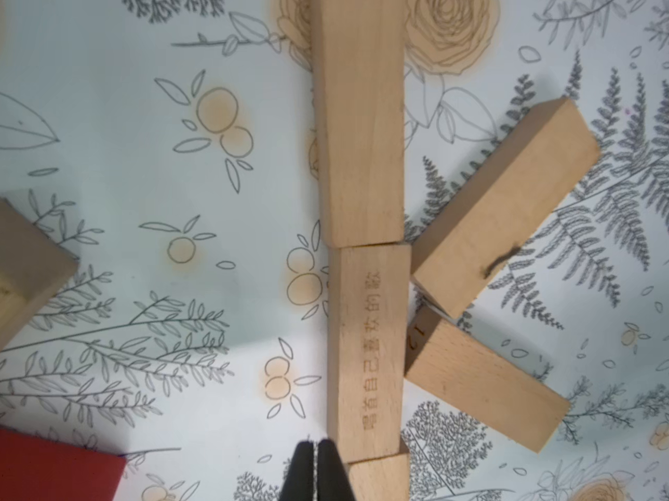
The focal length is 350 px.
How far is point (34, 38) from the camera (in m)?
0.093
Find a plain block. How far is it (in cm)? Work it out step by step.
Position in the image: (524, 179)
Edges: (425, 293), (581, 115)
Apparent size = sqrt((581 - 425)^2 + (293 - 115)^2) = 237 px
Physical size ≈ 7.6 cm
Depth = focal length * physical size / apparent size = 350 * 7.6 / 237 = 11.2 cm
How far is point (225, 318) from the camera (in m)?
0.120
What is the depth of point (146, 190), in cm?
10.7
